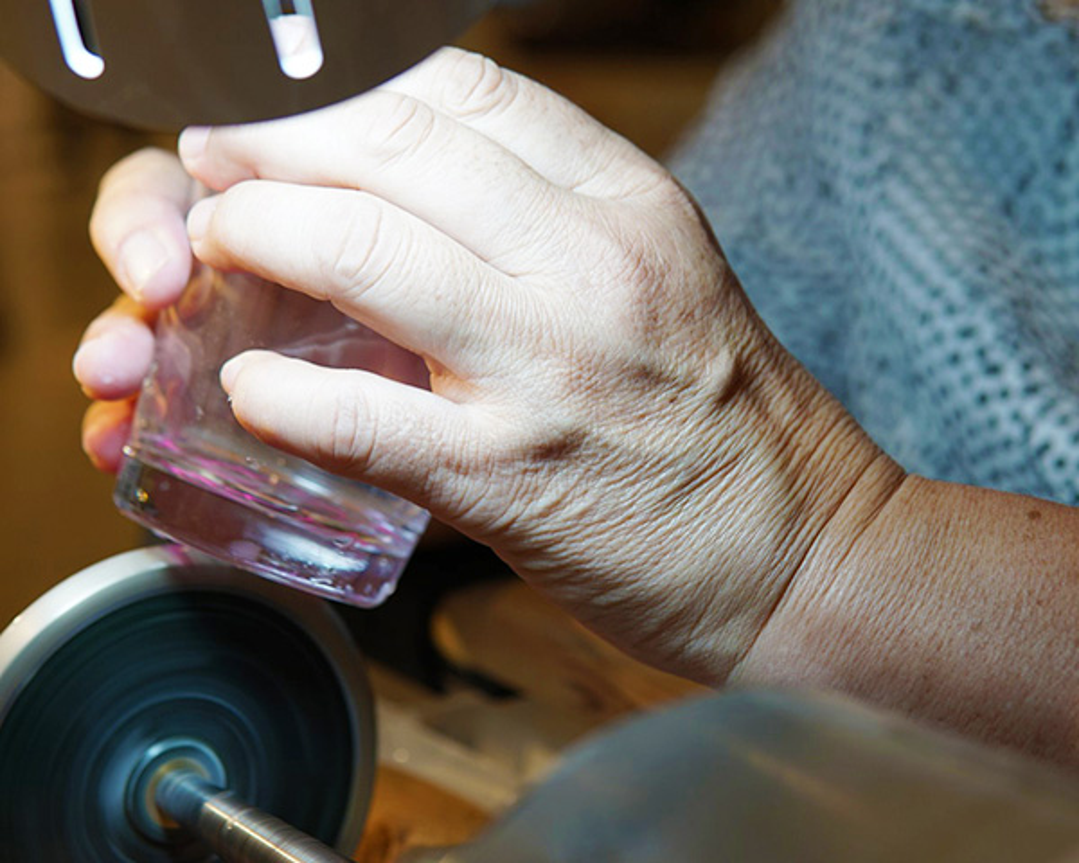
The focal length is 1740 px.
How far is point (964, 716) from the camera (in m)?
0.357
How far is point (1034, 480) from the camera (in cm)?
45.3
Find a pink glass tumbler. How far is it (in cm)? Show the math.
Pixel: (249, 473)
Edges: (180, 301), (349, 603)
Size in the image = √((349 - 180)² + (603 - 301)²) = 346 px
Real size ≈ 7.3 cm
Depth = focal length · real size / size in the image = 1740 · 7.3 / 346 = 36.7 cm
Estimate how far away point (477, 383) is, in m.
0.330
